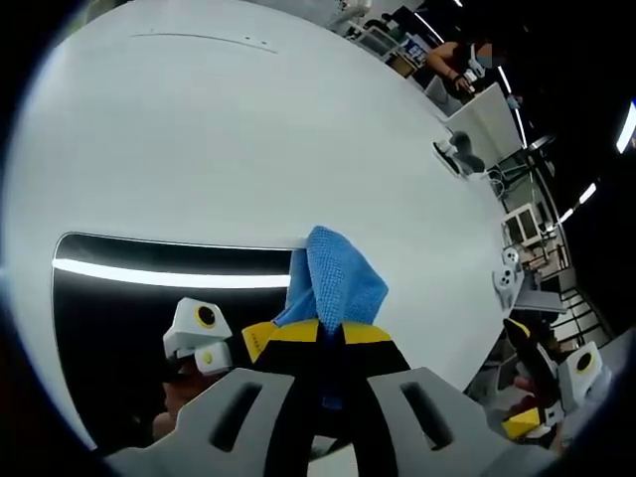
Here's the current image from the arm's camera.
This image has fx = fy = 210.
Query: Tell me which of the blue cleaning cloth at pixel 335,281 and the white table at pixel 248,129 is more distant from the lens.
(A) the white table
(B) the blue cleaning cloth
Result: (A) the white table
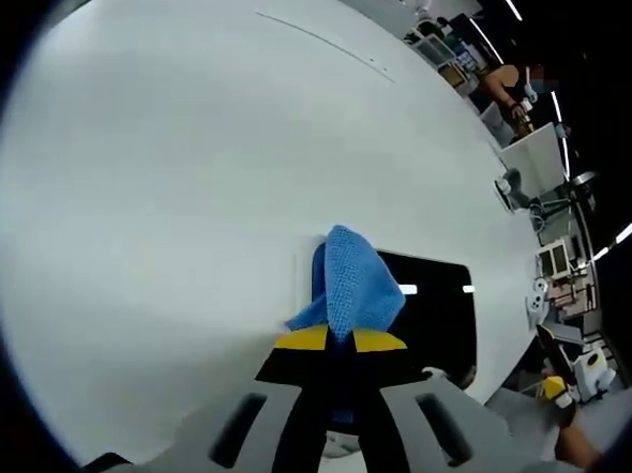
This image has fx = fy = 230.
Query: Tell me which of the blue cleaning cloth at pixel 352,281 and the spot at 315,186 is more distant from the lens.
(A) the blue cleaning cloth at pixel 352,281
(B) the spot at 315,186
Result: (B) the spot at 315,186
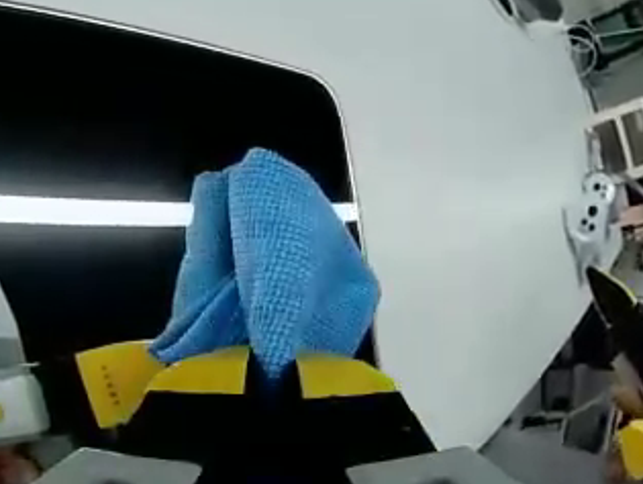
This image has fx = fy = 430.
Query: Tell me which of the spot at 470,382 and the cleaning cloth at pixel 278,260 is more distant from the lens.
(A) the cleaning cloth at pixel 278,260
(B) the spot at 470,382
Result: (B) the spot at 470,382
